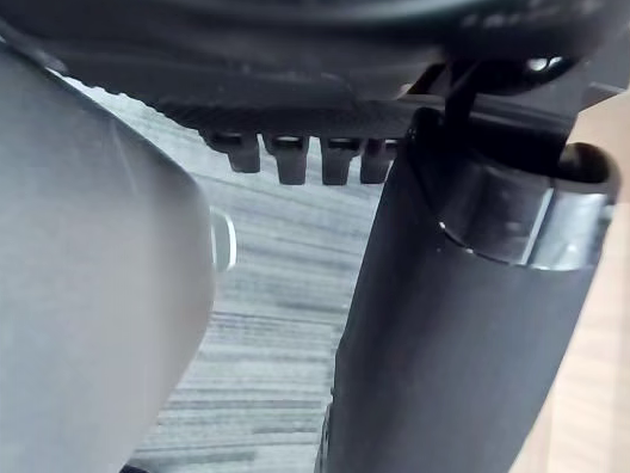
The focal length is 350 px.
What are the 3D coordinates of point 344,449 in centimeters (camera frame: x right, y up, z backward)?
(0.5, -3.6, -6.0)

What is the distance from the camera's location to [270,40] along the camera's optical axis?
0.042 meters

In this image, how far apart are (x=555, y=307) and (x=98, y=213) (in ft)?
0.286

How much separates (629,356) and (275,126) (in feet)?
2.491

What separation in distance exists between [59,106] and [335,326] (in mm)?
544

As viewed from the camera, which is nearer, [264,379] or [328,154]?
[328,154]

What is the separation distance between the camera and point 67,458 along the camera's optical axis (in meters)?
0.076

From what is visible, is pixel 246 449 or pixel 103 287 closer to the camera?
pixel 103 287

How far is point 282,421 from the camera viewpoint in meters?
0.546

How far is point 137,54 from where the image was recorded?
4.6cm

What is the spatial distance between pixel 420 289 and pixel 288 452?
0.600 m

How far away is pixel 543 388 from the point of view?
0.146 ft

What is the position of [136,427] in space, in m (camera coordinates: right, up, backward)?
(-0.046, -0.050, -0.097)

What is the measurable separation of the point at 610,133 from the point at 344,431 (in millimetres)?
513

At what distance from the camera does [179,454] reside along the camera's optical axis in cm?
49.5

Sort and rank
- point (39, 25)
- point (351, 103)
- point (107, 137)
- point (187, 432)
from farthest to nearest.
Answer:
1. point (187, 432)
2. point (107, 137)
3. point (351, 103)
4. point (39, 25)

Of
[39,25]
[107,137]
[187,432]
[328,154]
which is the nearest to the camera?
[39,25]

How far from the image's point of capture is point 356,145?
0.373ft

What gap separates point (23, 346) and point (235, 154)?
89 millimetres

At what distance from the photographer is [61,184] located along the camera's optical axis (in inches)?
2.92

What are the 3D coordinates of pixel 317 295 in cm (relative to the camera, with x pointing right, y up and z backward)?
(0.5, -9.5, -57.4)

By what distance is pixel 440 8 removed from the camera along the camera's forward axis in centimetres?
3.7
